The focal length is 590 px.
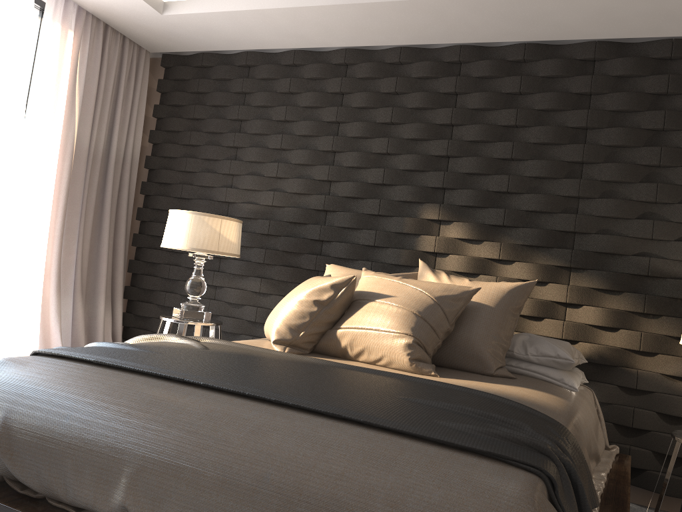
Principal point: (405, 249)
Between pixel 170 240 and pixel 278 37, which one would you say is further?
pixel 278 37

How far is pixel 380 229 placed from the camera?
12.2 feet

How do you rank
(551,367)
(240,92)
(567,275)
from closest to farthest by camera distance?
(551,367), (567,275), (240,92)

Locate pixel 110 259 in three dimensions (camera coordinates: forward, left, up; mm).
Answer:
(4264, 2144, -69)

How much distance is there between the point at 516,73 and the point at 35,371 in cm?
286

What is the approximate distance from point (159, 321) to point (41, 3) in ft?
7.34

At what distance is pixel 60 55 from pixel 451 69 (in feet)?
8.20

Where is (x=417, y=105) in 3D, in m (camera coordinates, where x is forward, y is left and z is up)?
(3.68, -0.08, 0.91)

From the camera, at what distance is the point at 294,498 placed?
1.32 metres

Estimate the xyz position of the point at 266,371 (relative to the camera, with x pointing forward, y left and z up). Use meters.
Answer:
(1.95, 0.46, -0.40)

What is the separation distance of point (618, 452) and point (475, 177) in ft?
5.59

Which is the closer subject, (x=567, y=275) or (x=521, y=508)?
(x=521, y=508)

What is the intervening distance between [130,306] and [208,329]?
777 mm

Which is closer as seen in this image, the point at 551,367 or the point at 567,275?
the point at 551,367

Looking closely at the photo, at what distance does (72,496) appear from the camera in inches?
59.6

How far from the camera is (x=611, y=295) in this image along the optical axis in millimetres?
3185

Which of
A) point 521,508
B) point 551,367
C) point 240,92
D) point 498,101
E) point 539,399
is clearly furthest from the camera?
point 240,92

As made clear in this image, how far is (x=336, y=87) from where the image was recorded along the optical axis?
3.91 m

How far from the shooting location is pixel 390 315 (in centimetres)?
251

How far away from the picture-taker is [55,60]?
374cm

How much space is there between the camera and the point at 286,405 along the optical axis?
1.65 m

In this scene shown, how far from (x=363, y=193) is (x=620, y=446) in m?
2.09

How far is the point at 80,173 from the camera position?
12.9 ft
